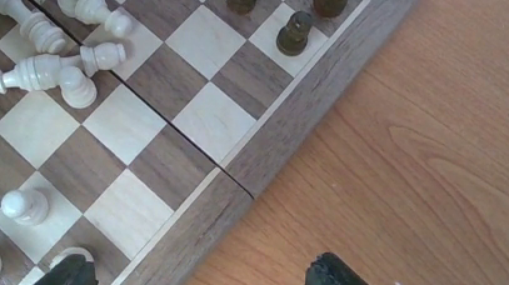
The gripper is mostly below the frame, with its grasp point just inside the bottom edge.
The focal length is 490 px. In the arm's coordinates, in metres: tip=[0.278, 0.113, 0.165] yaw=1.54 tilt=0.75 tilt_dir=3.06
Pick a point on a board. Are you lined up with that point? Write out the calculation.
Board: at (124, 179)
Spot straight below the gripper: (187, 267)
Offset right in the image ≈ -0.029 m
Offset up in the image ≈ 0.039 m
Image right, in the arm's axes = (cos(yaw), sin(yaw)) = (cos(1.54), sin(1.54)) = (0.031, 1.000)
Image up, in the arm's axes = (-sin(yaw), cos(yaw)) = (-1.000, 0.031)
Move = offset right × image right + offset up × image up = -0.029 × (0.031, 1.000) + 0.039 × (-1.000, 0.031) = (-0.040, -0.028) m
New position = tip + move = (0.278, 0.113) + (-0.040, -0.028) = (0.238, 0.085) m
Length of the move = √((-0.040)² + (-0.028)²) = 0.049 m
Lined up (within 0.02 m)? 0.049 ≥ 0.02, so no
